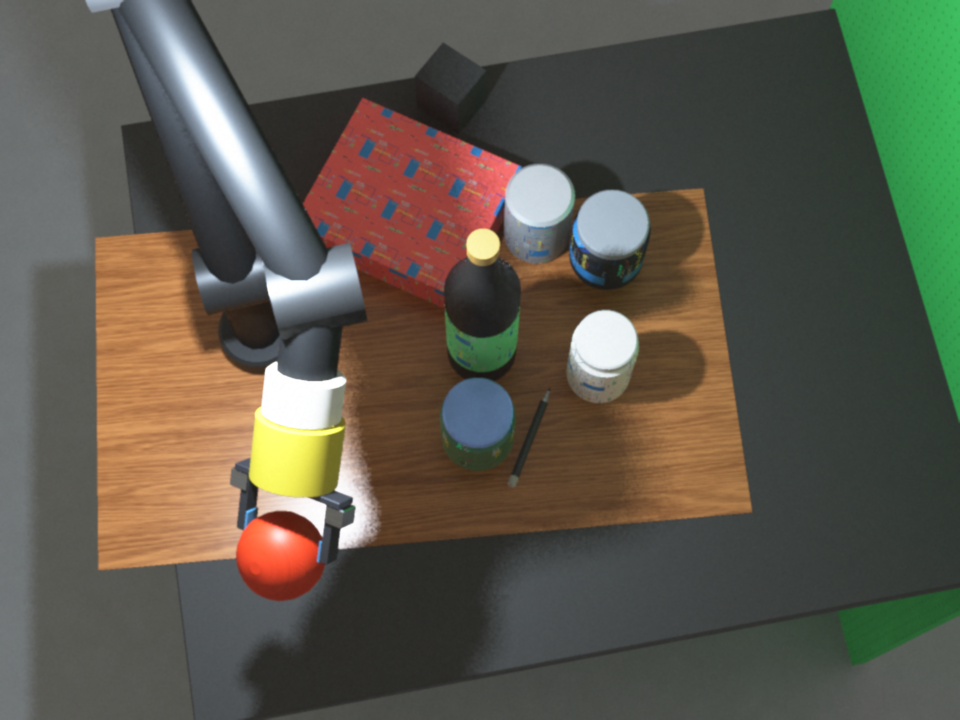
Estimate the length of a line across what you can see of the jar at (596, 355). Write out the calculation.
Physical span ~ 6.8 cm
Edges: (570, 350), (634, 363)
Span in pixels = sqrt((634 - 570)**2 + (363 - 350)**2) = 65 px
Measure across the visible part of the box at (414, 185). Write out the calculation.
Physical span ~ 17.9 cm
Edges: (374, 276), (439, 131)
Span in pixels = sqrt((439 - 374)**2 + (276 - 131)**2) = 159 px
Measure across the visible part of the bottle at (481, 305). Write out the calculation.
Physical span ~ 7.2 cm
Edges: (445, 305), (519, 305)
Span in pixels = 519 - 445 = 74 px
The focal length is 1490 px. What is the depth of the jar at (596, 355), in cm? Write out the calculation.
Distance = focal length * physical span / span in pixels = 1490 * 6.8 / 65 = 155.9 cm
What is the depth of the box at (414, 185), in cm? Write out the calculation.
Distance = focal length * physical span / span in pixels = 1490 * 17.9 / 159 = 167.7 cm
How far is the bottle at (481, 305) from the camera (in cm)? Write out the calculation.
Distance = focal length * physical span / span in pixels = 1490 * 7.2 / 74 = 145.0 cm
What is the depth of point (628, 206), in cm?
159.2
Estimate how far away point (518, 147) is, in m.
1.72
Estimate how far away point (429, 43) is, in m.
2.54
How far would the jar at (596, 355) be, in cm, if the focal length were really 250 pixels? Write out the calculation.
Distance = focal length * physical span / span in pixels = 250 * 6.8 / 65 = 26.2 cm
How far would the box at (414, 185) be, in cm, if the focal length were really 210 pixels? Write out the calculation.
Distance = focal length * physical span / span in pixels = 210 * 17.9 / 159 = 23.6 cm
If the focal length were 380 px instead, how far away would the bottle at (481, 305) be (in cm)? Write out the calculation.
Distance = focal length * physical span / span in pixels = 380 * 7.2 / 74 = 37.0 cm
